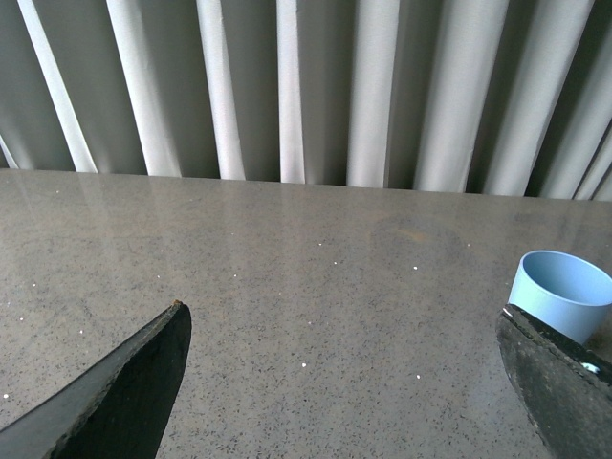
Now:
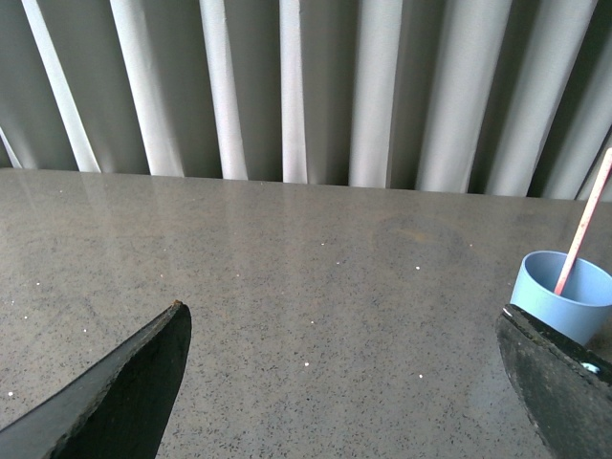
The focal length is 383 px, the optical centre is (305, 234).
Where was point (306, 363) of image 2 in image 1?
[303, 364]
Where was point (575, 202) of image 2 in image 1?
[572, 201]
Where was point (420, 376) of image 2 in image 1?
[417, 376]
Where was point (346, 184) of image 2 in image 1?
[344, 183]
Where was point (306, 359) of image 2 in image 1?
[303, 359]
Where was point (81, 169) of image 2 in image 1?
[78, 170]
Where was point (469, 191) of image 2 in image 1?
[466, 191]
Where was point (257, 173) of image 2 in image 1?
[255, 173]
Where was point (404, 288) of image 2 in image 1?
[401, 288]
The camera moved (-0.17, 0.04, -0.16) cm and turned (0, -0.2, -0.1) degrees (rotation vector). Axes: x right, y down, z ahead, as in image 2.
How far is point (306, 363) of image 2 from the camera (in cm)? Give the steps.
In image 1: (303, 364)
Lens distortion: small
With the camera's turn undone = (303, 364) rotated by (0, 0.2, 0.1) degrees = (304, 364)
Disparity in x = 304 - 306 = -2 px, too small to triangulate
Depth by eye ≈ 38.4 cm
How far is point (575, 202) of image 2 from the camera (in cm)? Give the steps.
In image 1: (572, 201)
Lens distortion: small
With the camera's turn undone = (572, 201) rotated by (0, 0.2, 0.1) degrees = (574, 201)
Disparity in x = 574 - 575 = -1 px, too small to triangulate
Depth by eye ≈ 70.9 cm
